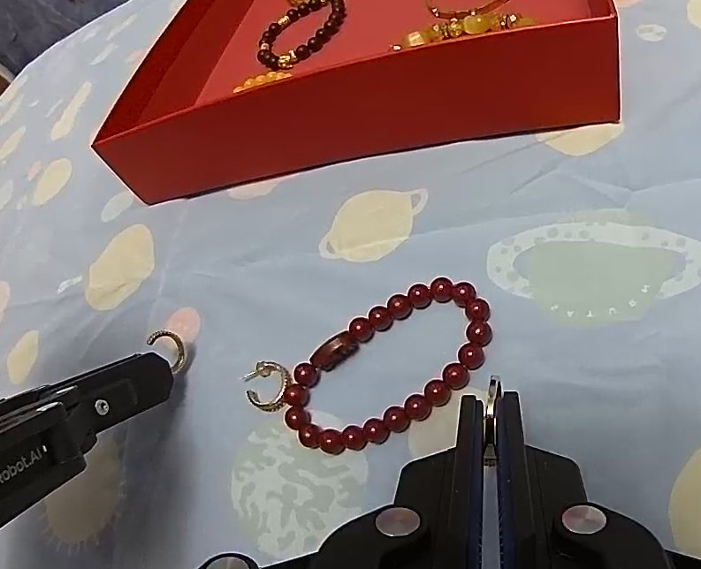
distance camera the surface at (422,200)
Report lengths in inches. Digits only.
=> 8.1
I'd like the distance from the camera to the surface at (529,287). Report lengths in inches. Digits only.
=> 6.6
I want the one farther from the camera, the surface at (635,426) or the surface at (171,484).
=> surface at (171,484)
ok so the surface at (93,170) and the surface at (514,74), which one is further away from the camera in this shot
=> surface at (93,170)
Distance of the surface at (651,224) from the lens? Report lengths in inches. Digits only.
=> 6.2
